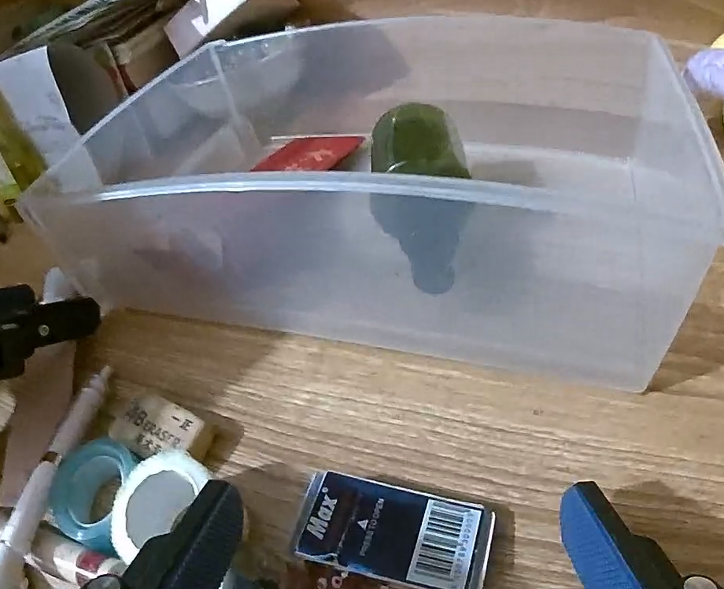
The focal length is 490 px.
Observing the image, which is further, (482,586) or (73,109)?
(73,109)

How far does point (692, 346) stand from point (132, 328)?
0.241m

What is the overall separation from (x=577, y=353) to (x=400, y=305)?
0.186ft

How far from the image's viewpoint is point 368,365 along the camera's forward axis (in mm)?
171

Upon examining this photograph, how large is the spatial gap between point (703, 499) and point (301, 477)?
5.00 inches

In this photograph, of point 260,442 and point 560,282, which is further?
point 260,442

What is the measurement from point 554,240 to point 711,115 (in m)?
0.243

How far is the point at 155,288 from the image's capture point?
0.647ft

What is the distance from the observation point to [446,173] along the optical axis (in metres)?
0.178

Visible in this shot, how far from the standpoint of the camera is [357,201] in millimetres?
120

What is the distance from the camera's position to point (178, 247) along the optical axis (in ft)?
0.540

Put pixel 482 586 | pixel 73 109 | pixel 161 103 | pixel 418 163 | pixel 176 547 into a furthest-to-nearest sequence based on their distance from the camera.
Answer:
pixel 73 109 > pixel 161 103 > pixel 418 163 > pixel 482 586 > pixel 176 547

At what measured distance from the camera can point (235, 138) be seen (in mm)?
301

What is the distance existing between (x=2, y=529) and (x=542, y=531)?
190 millimetres

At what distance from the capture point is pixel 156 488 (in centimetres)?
12.8

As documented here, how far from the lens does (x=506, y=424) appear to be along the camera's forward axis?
0.470 feet

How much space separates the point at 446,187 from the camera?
0.353ft

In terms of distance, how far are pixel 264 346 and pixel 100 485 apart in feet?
0.278

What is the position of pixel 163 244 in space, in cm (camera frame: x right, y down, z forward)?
(-7.2, -2.0, 16.6)

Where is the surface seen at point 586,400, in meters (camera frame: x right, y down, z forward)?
(0.073, 0.033, 0.142)

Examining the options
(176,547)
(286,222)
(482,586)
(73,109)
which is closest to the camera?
(176,547)

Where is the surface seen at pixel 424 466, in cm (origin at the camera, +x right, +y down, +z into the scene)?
(1.9, 5.2, 13.9)

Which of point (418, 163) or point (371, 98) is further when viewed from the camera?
point (371, 98)
